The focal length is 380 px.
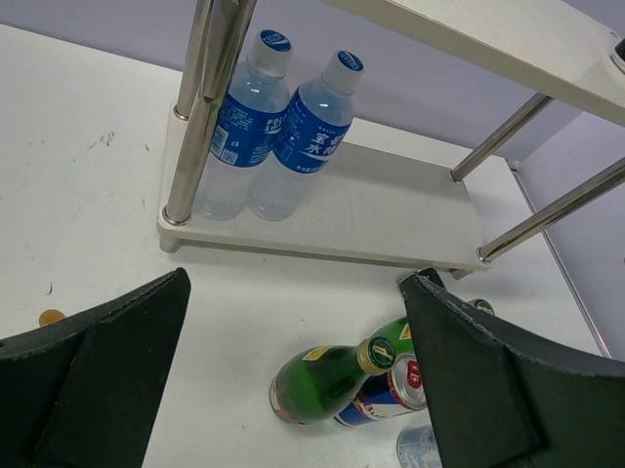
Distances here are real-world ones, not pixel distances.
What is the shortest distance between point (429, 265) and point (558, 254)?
448 millimetres

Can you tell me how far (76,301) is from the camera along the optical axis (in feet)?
1.278

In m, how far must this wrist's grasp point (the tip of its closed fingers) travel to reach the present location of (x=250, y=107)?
0.208

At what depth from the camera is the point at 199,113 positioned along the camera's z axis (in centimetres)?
29.3

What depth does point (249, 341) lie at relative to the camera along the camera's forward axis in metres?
0.443

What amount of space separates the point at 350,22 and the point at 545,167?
627mm

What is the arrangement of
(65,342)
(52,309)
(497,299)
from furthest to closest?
(497,299) → (52,309) → (65,342)

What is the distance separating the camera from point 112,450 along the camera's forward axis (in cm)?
9.7

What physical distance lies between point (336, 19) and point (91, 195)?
0.441 m

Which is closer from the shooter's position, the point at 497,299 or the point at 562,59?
the point at 562,59

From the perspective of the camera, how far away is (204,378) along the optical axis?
0.403 m

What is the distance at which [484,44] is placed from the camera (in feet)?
0.838

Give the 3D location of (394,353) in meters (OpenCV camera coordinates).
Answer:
(0.064, 0.090, 0.294)

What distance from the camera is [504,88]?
0.756 metres

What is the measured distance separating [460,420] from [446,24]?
0.789ft

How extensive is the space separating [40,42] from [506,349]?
69.1cm

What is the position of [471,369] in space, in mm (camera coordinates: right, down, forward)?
(36, 30, 86)

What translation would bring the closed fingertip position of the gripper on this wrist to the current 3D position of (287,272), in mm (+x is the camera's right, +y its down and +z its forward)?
(-25, 30, 363)

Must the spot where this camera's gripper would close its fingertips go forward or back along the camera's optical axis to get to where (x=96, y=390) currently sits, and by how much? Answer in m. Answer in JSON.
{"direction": "back", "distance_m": 0.060}

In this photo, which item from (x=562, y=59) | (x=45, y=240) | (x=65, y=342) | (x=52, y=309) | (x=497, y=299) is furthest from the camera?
(x=497, y=299)

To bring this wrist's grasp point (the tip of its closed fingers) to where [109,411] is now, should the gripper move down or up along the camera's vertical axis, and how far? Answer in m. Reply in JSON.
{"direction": "down", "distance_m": 0.027}

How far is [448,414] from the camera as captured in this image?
3.98 inches

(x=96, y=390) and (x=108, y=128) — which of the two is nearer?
(x=96, y=390)

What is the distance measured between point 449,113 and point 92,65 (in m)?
0.657

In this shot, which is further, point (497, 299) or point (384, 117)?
point (384, 117)

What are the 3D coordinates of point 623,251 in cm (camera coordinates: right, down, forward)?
(62.8, 2.9, 76.0)

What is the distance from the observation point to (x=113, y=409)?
0.097 meters
